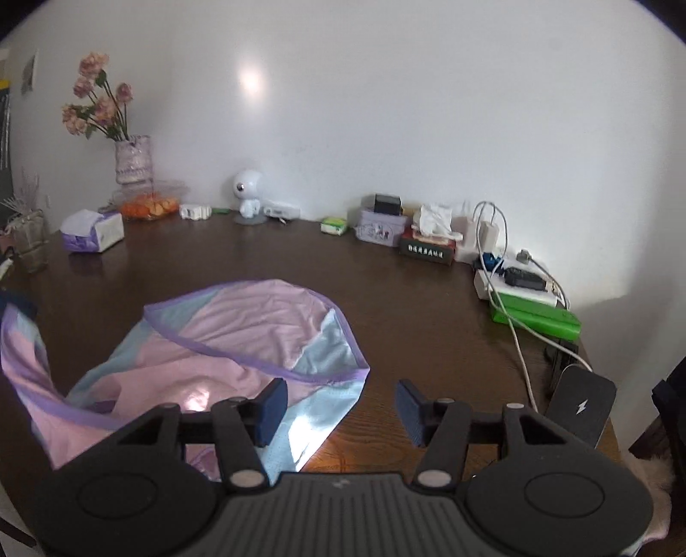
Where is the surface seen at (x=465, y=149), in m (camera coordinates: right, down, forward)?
(0.255, -0.330, 0.566)

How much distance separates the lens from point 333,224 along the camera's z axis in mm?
692

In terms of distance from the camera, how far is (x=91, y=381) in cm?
26.5

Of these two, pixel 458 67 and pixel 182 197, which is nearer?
pixel 458 67

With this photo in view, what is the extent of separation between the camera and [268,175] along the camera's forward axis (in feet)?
2.477

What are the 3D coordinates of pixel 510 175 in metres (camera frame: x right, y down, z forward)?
(0.349, -0.276, 0.554)

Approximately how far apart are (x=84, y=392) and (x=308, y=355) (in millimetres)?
263

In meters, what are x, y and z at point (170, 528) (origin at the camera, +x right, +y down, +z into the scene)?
(-0.028, 0.036, 0.037)

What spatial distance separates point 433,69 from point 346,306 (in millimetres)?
523

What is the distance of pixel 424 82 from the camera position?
519 millimetres

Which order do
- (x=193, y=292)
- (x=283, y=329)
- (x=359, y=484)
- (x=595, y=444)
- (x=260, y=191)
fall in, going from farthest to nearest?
(x=260, y=191) → (x=193, y=292) → (x=283, y=329) → (x=595, y=444) → (x=359, y=484)

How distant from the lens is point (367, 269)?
0.547 m

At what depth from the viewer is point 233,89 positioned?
25.72 inches

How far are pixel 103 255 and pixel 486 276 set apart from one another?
76.5 centimetres

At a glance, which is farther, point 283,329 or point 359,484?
point 283,329

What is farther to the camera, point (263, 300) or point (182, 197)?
point (182, 197)

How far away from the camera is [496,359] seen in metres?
0.362

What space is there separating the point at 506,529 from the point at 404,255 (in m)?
0.601

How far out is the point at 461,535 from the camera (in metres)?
0.039

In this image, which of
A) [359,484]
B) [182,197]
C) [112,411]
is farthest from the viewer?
[182,197]

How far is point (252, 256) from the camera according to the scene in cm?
56.7

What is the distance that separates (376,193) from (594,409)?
2.035 feet

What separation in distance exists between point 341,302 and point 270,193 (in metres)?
0.477
